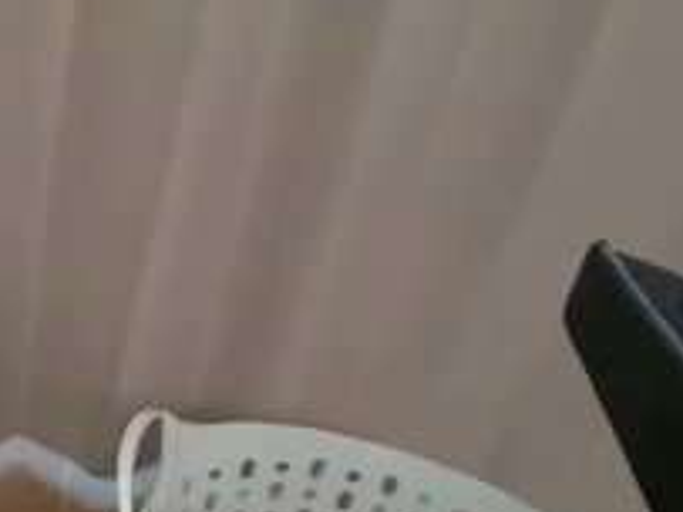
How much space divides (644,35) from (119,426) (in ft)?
2.24

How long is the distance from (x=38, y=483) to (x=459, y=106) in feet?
2.26

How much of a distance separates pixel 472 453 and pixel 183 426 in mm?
536

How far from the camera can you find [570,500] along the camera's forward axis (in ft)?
4.82

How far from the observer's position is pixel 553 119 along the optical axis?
3.648 feet

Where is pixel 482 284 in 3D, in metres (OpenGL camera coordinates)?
(0.145, -0.033, -1.231)

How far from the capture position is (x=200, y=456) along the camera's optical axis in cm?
99.8

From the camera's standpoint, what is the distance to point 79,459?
1309 millimetres

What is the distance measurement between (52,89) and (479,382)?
0.60 m

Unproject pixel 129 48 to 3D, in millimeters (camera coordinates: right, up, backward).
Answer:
(-198, 194, -1018)

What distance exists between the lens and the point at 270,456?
41.15 inches

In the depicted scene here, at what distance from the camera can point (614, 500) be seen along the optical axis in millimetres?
1472

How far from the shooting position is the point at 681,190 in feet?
3.89

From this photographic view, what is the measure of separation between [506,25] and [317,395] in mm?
472

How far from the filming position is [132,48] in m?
1.02

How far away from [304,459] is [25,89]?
1.478 feet

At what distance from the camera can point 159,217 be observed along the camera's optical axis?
1.10m

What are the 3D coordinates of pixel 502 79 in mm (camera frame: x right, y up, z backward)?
(142, 161, -1077)
